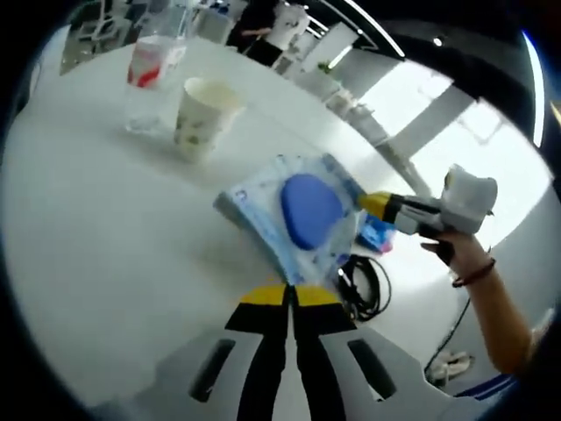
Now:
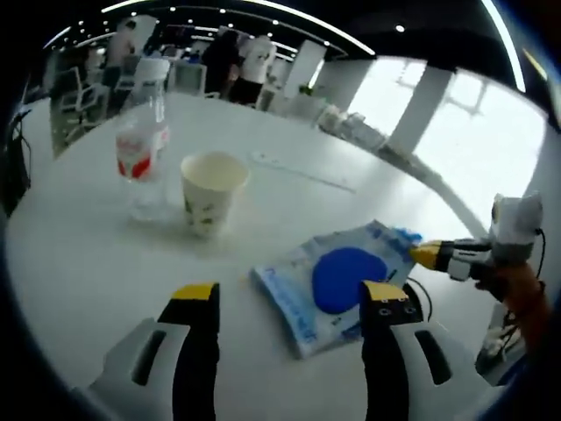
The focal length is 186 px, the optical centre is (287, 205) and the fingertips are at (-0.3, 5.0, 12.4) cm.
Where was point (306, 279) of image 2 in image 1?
[276, 204]
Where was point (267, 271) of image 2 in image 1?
[240, 194]
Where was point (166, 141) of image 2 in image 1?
[179, 60]
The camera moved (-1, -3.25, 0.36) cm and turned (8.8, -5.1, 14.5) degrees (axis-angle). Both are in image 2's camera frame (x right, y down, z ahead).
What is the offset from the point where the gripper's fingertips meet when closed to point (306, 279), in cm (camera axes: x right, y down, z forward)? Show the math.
Match in image 1: (276, 204)
Lens distortion: too large to triangulate
Depth ≈ 19.1 cm
Right of the camera ≈ 2.0 cm
Down from the camera ≈ 8.0 cm
From the fingertips = (right, down, depth) - fingertips = (2.0, 8.0, 19.1) - (-0.3, 5.0, 12.4) = (2.3, 3.0, 6.7) cm
Between the fingers? no
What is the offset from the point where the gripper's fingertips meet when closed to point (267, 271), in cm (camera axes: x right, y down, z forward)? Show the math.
Match in image 1: (240, 194)
Lens distortion: too large to triangulate
Depth ≈ 18.6 cm
Right of the camera ≈ -2.1 cm
Down from the camera ≈ 6.9 cm
From the fingertips = (right, down, depth) - fingertips = (-2.1, 6.9, 18.6) - (-0.3, 5.0, 12.4) = (-1.8, 1.9, 6.2) cm
Between the fingers? no
